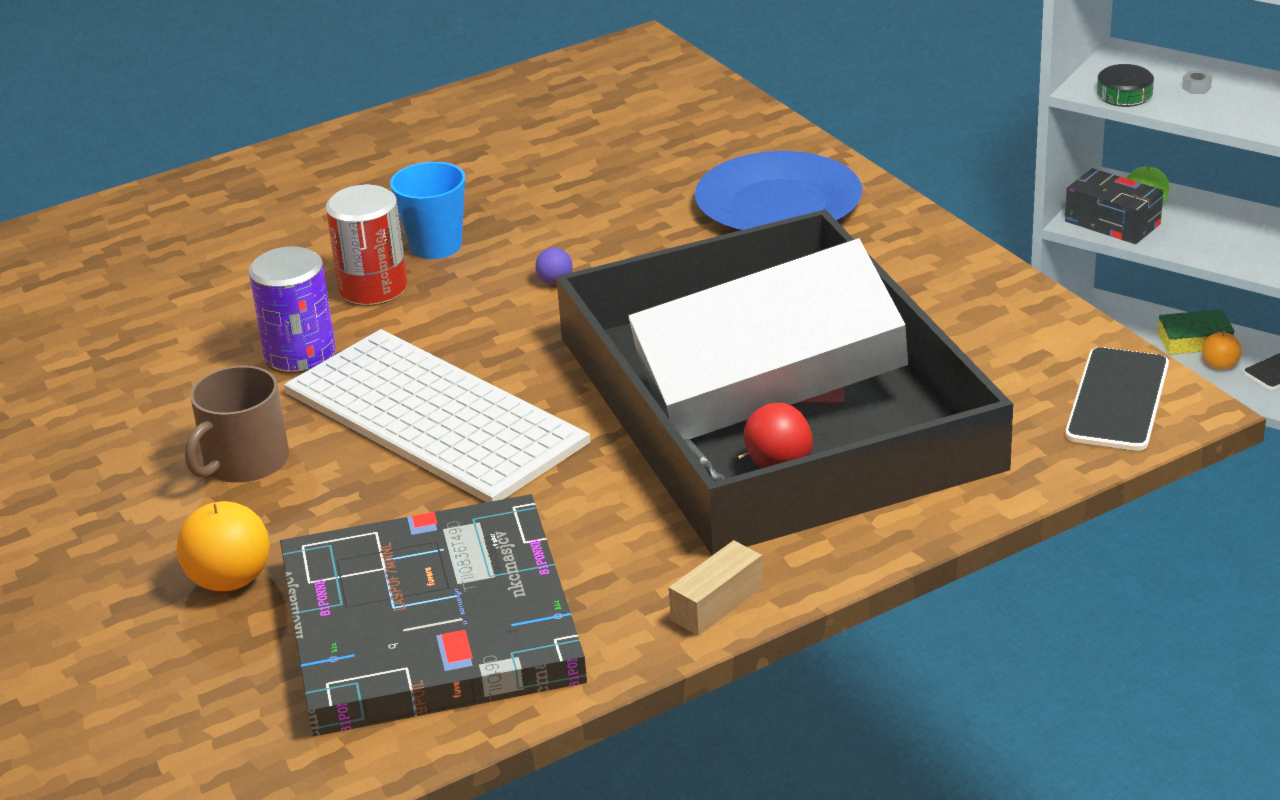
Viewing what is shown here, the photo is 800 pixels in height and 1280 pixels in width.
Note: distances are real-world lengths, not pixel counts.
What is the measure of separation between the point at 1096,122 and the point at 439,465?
1.923 meters

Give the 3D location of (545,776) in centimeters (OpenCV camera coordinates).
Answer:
(-12.7, 50.5, 305.6)

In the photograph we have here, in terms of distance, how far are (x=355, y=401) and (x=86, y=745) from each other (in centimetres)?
49.5

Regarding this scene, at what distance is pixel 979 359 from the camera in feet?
7.450

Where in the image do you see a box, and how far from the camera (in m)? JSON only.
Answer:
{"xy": [769, 339], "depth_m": 2.149}

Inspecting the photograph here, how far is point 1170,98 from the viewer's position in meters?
3.503

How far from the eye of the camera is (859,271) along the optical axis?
2185mm

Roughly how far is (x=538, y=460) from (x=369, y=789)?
0.435 m

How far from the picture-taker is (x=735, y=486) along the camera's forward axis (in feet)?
6.565

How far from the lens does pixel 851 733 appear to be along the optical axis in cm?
309.1

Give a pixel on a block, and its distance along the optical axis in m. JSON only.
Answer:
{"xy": [716, 587], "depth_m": 1.940}

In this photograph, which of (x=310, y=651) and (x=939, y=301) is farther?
(x=939, y=301)

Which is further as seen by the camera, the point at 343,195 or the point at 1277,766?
the point at 1277,766

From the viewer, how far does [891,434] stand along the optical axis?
80.48 inches

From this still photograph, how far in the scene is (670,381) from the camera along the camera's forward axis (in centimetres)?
213.4

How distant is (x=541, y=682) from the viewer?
1.891 metres

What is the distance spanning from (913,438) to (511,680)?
43.7cm

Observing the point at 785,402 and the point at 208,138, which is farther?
the point at 208,138

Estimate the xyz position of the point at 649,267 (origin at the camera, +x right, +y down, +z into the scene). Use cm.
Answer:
(1.0, -13.6, 233.0)
